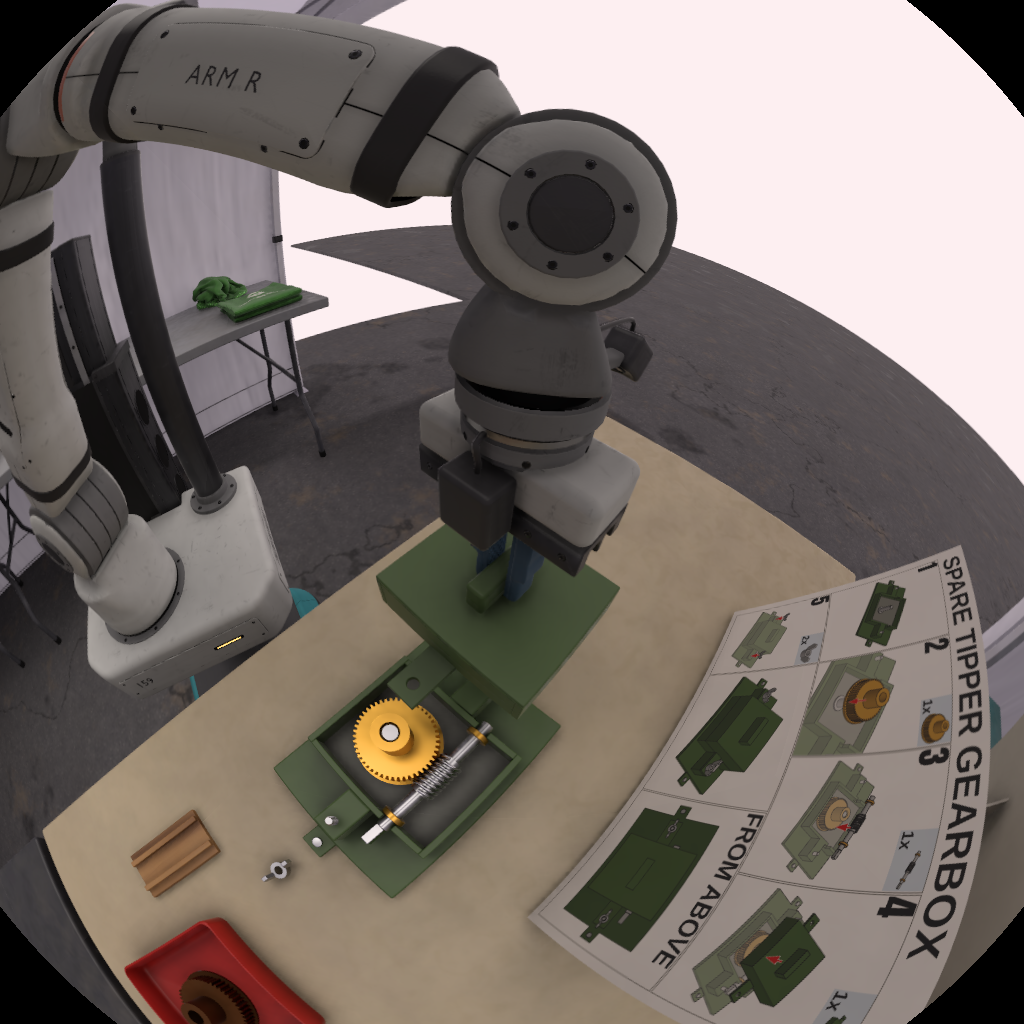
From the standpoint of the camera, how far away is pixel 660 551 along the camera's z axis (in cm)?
50.3

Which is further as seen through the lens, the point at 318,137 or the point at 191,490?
the point at 191,490

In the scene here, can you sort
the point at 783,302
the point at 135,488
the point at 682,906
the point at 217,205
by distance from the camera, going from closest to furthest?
the point at 682,906 < the point at 135,488 < the point at 217,205 < the point at 783,302

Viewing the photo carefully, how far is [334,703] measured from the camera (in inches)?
12.65

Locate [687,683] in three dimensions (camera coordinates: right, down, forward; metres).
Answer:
(0.194, 0.190, 0.373)

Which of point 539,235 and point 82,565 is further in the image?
point 82,565

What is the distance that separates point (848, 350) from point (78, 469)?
1212.8 centimetres

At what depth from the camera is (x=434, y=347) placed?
2590 millimetres

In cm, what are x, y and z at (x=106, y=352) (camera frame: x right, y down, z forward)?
(-55.0, -21.6, 28.7)

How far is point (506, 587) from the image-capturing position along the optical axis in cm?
26.3

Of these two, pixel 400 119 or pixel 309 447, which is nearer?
pixel 400 119

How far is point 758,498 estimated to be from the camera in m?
1.82

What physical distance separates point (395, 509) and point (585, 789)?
133.8 cm

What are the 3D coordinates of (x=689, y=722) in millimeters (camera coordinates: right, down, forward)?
(179, 212, 325)

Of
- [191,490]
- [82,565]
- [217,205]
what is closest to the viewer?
[82,565]

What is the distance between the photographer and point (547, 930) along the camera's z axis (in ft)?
0.58

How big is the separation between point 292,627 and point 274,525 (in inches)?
48.04

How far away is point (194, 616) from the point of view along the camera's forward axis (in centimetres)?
36.5

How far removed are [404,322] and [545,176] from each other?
3.36 m

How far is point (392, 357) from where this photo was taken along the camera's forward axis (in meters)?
2.43

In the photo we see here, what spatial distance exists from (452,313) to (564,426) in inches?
139.30

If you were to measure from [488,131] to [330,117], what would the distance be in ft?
0.16

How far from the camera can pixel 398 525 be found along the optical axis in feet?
4.72
